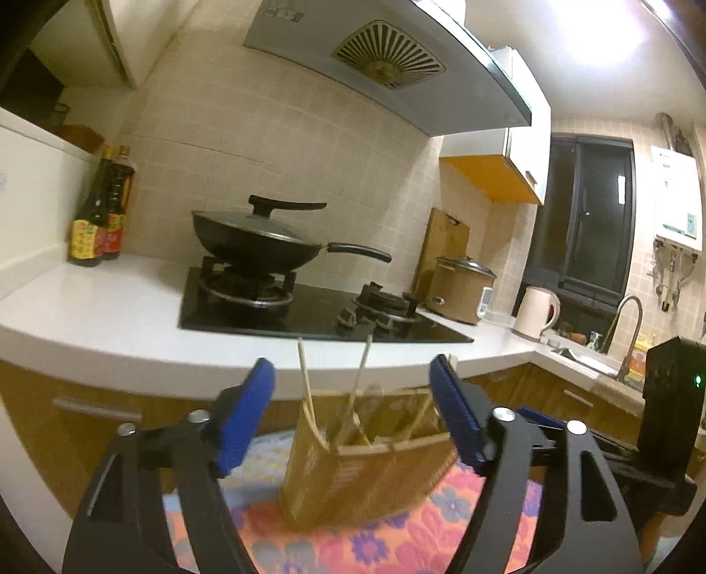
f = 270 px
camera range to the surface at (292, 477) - 19.8cm.
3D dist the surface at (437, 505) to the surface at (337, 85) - 117.5cm.
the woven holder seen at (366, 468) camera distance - 17.6cm.
